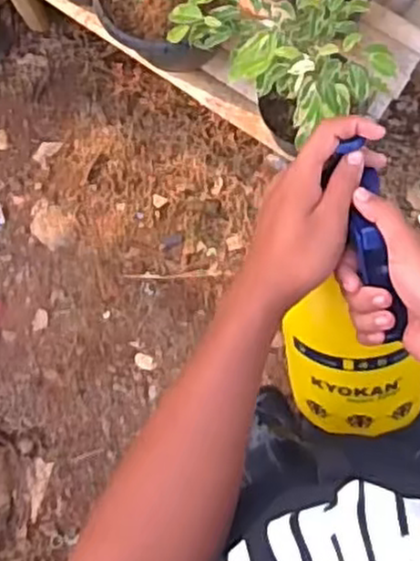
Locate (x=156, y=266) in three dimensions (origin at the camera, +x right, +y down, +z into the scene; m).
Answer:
(-0.110, -0.030, 1.514)

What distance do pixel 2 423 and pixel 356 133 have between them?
1188mm

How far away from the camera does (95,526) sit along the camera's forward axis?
19.00 inches

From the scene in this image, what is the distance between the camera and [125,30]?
1.162 meters

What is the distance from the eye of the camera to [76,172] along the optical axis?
5.156ft

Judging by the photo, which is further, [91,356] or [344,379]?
[91,356]

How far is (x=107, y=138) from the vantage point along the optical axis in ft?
5.155

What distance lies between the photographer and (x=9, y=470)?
1.542 m

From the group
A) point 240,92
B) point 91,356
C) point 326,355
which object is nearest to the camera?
point 326,355

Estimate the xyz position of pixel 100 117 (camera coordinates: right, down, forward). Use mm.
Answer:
(-241, -359, 1581)

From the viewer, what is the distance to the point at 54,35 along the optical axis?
1.602 metres

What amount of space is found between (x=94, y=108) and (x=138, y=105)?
0.104 meters

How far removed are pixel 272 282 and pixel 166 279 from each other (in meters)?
0.980

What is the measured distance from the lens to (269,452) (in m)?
0.632

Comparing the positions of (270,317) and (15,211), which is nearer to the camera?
(270,317)

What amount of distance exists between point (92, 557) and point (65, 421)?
1084 millimetres

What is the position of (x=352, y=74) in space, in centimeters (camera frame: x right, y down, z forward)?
(18.9, -27.3, 94.9)

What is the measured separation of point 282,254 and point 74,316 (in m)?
1.046

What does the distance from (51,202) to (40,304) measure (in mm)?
218

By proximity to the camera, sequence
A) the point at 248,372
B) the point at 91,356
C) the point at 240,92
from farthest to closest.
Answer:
1. the point at 91,356
2. the point at 240,92
3. the point at 248,372

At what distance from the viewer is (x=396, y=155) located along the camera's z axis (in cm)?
149.6

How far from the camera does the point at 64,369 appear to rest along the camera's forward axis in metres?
1.512

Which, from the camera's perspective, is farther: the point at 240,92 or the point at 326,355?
the point at 240,92
